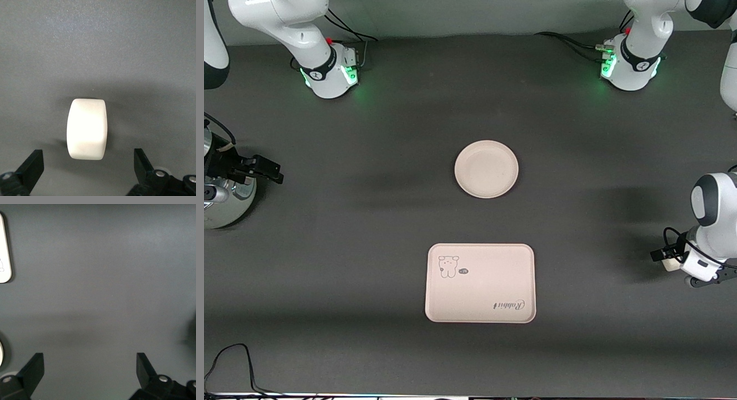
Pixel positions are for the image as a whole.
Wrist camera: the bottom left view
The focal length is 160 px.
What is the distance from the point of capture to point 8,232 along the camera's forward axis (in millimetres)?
484

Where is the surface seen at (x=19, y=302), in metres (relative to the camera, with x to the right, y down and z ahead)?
(-0.267, 0.004, 0.531)

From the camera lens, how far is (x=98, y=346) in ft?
1.76

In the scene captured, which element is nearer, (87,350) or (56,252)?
(56,252)

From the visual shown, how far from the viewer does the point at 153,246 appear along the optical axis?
1.489 feet

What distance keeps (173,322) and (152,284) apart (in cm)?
13.9

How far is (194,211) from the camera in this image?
0.43m

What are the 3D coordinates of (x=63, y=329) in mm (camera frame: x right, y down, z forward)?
(-116, 92, 535)

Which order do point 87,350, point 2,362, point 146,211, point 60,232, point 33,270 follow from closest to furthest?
point 146,211 < point 60,232 < point 33,270 < point 87,350 < point 2,362

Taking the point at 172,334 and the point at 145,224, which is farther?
the point at 172,334

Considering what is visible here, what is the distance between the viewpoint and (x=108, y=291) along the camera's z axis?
49.4 cm

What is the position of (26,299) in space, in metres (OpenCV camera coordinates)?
(-0.240, -0.009, 0.526)

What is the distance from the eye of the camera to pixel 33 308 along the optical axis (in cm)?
53.0

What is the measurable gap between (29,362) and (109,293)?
1.258ft

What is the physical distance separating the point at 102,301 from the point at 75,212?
274 millimetres

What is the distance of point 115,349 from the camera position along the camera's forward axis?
1.751 ft

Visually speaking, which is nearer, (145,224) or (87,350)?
(145,224)

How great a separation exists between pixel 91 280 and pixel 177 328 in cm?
31.2

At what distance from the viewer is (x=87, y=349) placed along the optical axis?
21.39 inches

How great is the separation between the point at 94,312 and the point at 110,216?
11.36 inches

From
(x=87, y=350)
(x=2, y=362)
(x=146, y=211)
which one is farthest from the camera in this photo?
(x=2, y=362)

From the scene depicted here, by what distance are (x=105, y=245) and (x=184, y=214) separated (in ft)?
0.75

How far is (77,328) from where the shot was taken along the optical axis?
20.88 inches
